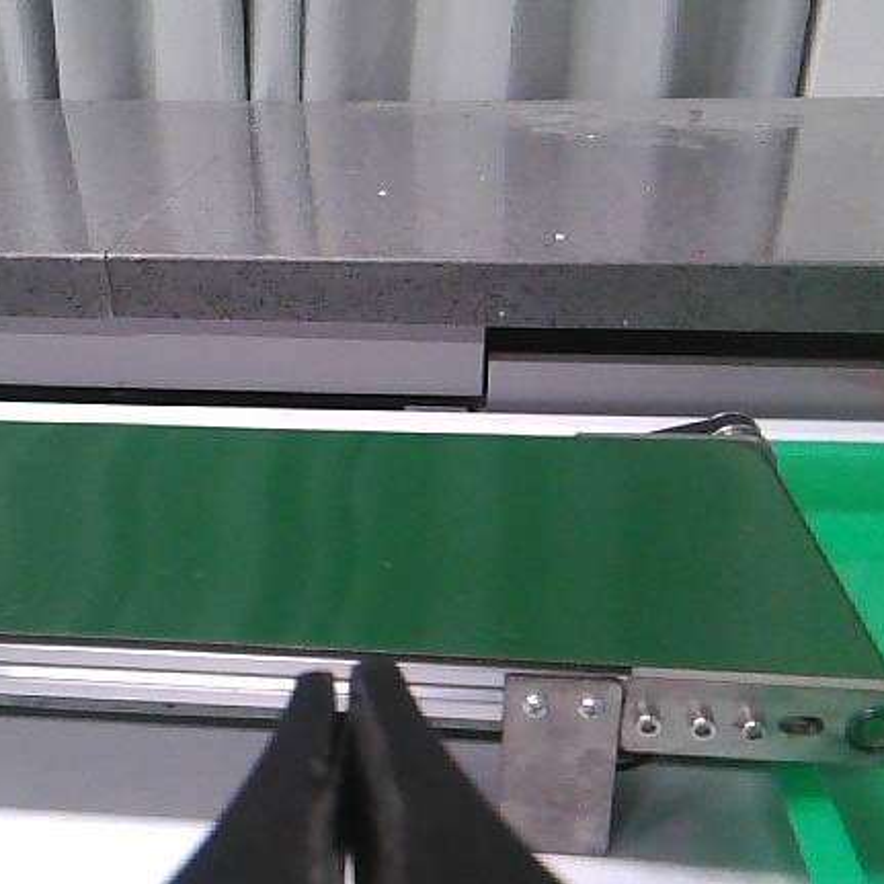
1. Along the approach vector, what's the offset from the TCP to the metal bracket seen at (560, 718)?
14.5 cm
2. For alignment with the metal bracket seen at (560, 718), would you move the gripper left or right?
right
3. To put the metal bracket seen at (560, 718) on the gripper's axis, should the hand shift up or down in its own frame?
down
